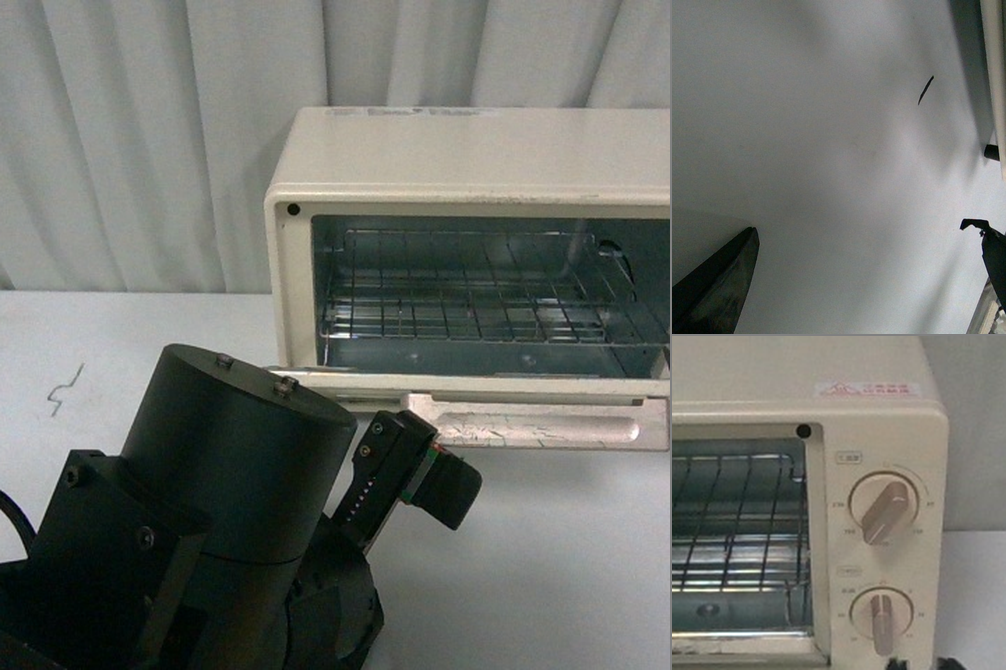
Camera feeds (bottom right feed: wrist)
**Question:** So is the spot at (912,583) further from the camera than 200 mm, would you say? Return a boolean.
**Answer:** True

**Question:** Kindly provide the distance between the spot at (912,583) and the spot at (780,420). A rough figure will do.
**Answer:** 122 mm

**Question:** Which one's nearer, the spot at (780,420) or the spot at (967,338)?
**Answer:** The spot at (780,420)

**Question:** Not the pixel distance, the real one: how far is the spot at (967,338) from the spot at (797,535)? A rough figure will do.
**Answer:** 198 mm

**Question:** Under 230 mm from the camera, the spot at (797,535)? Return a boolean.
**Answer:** False

